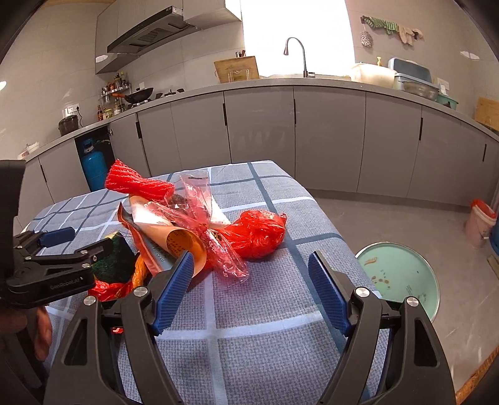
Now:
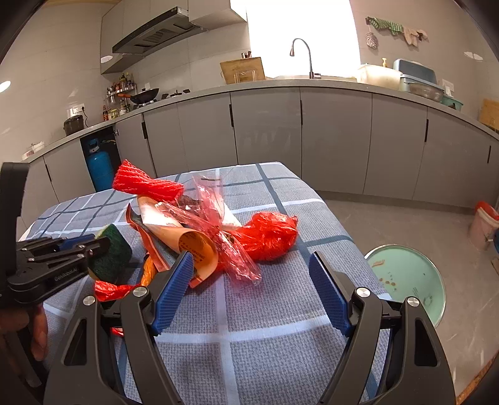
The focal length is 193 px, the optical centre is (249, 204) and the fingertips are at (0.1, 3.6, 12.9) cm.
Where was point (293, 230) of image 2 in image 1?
[281, 227]
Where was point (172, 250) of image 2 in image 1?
[161, 248]
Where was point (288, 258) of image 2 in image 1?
[276, 256]
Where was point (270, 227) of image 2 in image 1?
[257, 225]
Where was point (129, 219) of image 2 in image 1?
[121, 218]
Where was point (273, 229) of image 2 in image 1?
[261, 227]
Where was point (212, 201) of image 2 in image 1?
[199, 199]
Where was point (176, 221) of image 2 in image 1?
[167, 220]
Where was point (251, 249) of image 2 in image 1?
[239, 247]
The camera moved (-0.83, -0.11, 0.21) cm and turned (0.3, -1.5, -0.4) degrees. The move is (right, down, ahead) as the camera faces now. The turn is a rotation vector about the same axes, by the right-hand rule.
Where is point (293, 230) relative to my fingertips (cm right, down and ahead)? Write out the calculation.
Same point in image 1: (281, 227)
Lens distortion: small
Corrected for the turn = (281, 227) rotated by (-0.3, 1.5, 0.4) degrees = (286, 228)
Shift in x = 286 - 293 = -7 px, too small to triangulate
Depth: about 20.1 cm
Right of the camera = (x - centre x) * depth / focal length = (293 - 249) * 20.1 / 193 = 4.6 cm
Down from the camera = (y - centre y) * depth / focal length = (230 - 204) * 20.1 / 193 = 2.7 cm
Offset = (right, down, depth) - fingertips = (4.6, 2.7, 20.1) - (0.1, 3.6, 12.9) = (4.5, -0.9, 7.2) cm
Between the fingers? no
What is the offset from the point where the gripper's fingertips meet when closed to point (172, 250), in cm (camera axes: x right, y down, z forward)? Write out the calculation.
Same point in image 1: (161, 248)
Lens distortion: small
Corrected for the turn = (161, 248) rotated by (-0.3, 1.5, 0.4) degrees = (167, 248)
Shift in x = 167 - 172 = -5 px, too small to triangulate
Depth: about 20.4 cm
Right of the camera: about -8.9 cm
Down from the camera: about 5.2 cm
Offset = (right, down, depth) - fingertips = (-8.9, 5.2, 20.4) - (0.1, 3.6, 12.9) = (-9.0, 1.6, 7.5) cm
Between the fingers? no
